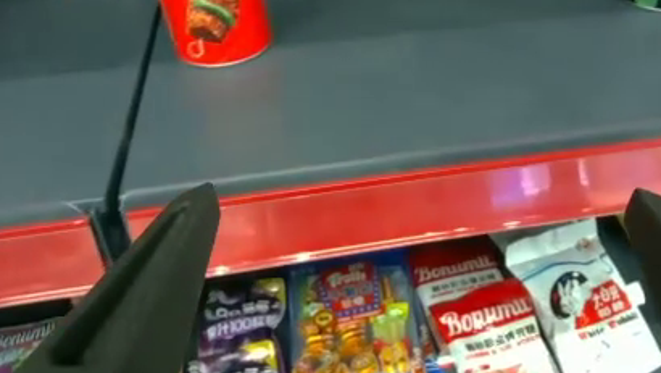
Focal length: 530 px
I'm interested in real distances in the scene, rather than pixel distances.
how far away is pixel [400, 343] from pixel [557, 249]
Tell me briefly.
Around 9.5 inches.

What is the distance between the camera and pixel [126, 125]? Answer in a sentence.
Pixel [126, 125] sits about 13.1 inches away.

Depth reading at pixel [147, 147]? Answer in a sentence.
It's roughly 12.2 inches from the lens.

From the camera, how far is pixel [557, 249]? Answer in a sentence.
The depth is 26.0 inches.

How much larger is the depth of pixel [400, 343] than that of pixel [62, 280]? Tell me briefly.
About 12.9 inches.

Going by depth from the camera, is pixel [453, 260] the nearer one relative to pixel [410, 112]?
no

